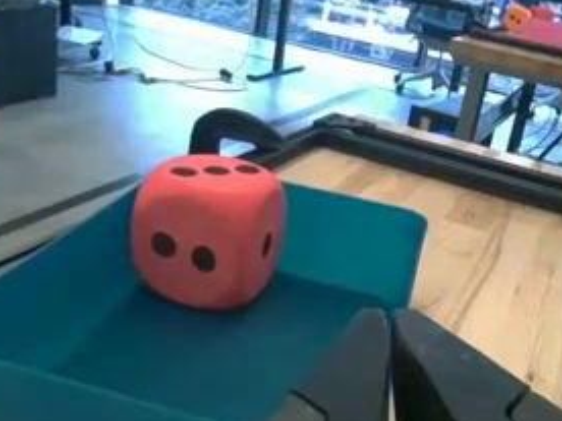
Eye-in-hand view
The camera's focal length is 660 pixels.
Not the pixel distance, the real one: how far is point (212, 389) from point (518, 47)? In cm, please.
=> Just about 178.1 centimeters.
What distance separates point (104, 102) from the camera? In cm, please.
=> About 380.3 centimeters from the camera.
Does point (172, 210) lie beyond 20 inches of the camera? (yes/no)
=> no
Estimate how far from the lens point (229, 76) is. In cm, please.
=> Around 445.9 centimeters.
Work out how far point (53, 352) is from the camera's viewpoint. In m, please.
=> It's about 0.361 meters away.
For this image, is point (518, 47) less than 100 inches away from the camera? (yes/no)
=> yes
